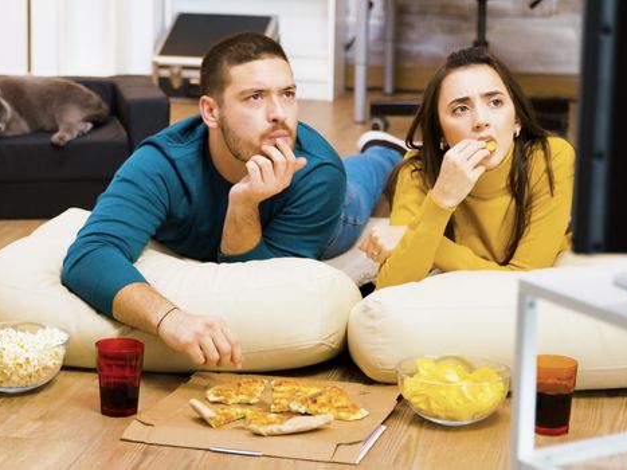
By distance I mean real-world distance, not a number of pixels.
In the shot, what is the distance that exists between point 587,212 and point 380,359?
122cm

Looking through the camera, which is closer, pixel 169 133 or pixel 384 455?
pixel 384 455

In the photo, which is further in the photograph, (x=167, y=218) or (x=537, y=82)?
(x=537, y=82)

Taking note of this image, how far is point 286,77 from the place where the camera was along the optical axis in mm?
2741

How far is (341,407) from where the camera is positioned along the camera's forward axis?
235 cm

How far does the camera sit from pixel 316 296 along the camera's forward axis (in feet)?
8.45

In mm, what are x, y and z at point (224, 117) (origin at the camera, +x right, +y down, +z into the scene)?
(-189, -251, 2760)

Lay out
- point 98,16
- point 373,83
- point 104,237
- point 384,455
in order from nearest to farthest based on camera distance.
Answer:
point 384,455
point 104,237
point 98,16
point 373,83

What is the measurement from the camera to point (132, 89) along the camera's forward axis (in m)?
4.24

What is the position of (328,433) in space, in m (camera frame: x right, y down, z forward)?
(0.03, 0.35, 2.27)

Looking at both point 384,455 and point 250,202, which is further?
point 250,202

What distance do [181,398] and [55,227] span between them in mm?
789

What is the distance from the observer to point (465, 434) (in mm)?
2308

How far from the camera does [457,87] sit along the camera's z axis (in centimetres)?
270

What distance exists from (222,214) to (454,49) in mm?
3925

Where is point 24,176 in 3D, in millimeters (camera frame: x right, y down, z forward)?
(-897, -182, 4029)

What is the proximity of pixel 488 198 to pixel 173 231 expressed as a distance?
706 millimetres

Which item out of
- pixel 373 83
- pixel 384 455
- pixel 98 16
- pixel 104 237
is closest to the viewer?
pixel 384 455

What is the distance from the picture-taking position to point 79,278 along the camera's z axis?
2620mm

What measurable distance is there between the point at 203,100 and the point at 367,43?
3.00 metres

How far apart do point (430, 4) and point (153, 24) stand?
1.42m

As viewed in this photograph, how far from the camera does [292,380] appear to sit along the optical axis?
2.55 m

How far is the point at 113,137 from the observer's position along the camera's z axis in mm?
4057
